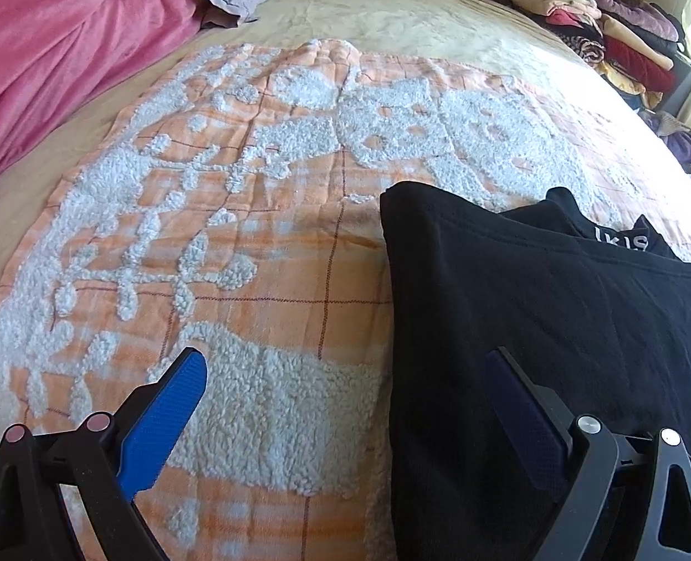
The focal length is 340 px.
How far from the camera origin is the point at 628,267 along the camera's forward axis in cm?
20.9

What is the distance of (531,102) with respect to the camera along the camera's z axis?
1.253ft

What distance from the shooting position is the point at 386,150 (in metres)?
0.26

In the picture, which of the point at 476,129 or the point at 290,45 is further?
the point at 290,45

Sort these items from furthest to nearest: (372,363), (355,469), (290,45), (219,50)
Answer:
(290,45) > (219,50) > (372,363) > (355,469)

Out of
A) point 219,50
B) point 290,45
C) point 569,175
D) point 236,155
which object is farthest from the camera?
point 290,45

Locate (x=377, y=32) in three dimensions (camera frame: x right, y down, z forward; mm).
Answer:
(56, -421, 471)

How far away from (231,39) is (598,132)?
23.52 inches

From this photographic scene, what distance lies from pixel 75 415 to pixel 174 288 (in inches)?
3.58

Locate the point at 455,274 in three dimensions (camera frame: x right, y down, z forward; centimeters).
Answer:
(5.2, -0.2, 15.7)

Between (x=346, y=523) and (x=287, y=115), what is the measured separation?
0.30 metres

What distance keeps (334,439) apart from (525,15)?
185.0cm

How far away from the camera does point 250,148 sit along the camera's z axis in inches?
9.65

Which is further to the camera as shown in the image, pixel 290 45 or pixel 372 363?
pixel 290 45

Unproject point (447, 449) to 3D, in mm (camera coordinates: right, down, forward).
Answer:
(41, 69, 122)

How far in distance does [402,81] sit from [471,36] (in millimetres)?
418

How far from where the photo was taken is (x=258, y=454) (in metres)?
0.13

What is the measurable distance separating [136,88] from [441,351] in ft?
1.36

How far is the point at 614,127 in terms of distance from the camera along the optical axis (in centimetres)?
43.6

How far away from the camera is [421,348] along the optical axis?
5.64 inches

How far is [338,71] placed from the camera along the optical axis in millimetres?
320

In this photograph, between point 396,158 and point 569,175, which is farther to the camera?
point 569,175

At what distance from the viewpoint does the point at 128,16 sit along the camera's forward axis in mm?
272
